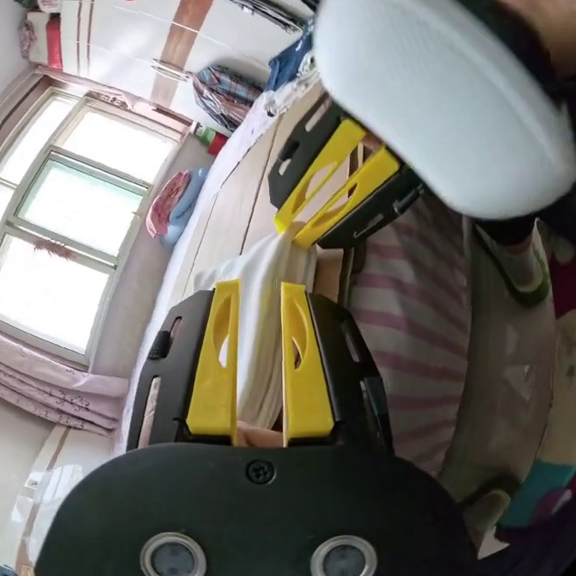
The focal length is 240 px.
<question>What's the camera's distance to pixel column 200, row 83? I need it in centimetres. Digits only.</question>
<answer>202.2</answer>
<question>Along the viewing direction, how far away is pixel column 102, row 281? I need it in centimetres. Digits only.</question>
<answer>252.9</answer>
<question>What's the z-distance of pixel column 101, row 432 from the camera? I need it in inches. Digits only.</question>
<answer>72.7</answer>
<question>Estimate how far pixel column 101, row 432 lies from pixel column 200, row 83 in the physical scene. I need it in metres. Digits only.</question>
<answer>4.103</answer>
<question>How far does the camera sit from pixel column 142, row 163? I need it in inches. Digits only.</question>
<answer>117.5</answer>
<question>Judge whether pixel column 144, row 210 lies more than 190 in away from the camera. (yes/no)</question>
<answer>No</answer>
